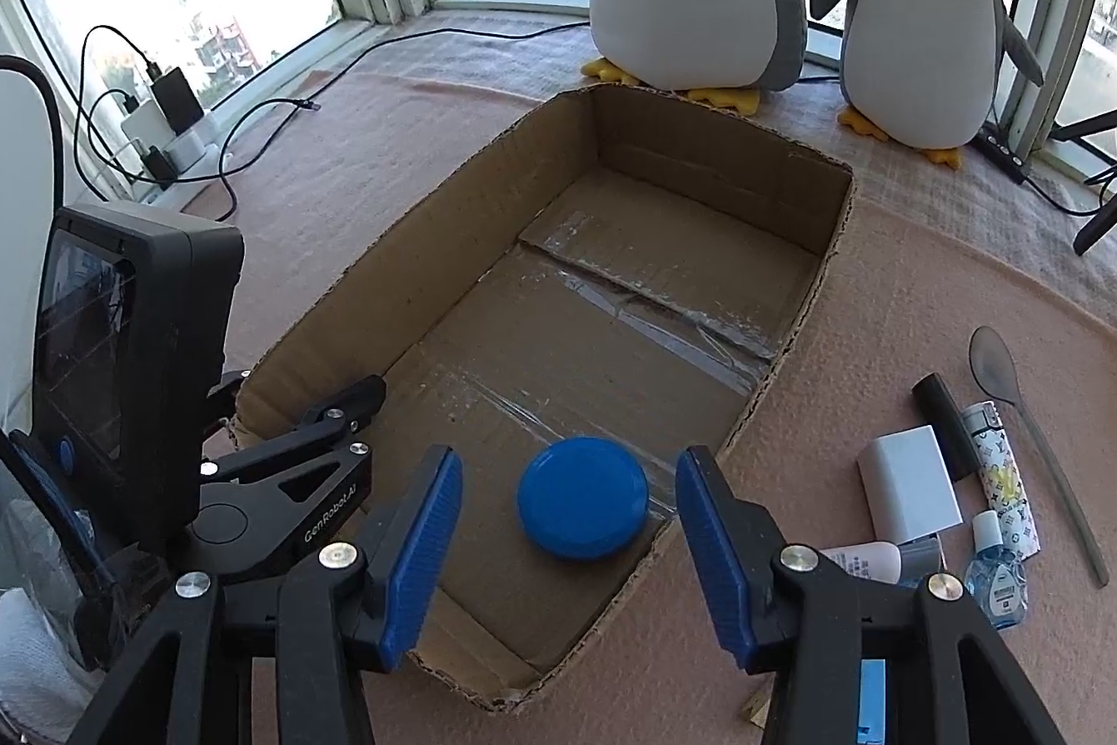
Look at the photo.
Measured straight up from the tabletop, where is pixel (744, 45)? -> It's 5 centimetres up.
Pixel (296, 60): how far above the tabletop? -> It's 2 centimetres up.
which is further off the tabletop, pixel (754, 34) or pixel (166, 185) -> It's pixel (754, 34).
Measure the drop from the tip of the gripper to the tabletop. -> I'd estimate 8 centimetres.
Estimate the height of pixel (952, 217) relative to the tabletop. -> Its height is 0 centimetres.
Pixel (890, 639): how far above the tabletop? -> It's 13 centimetres up.
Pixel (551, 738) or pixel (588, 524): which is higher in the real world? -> Pixel (588, 524) is higher.
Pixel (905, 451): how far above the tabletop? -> Its height is 2 centimetres.
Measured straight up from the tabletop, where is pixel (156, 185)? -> It's 3 centimetres up.
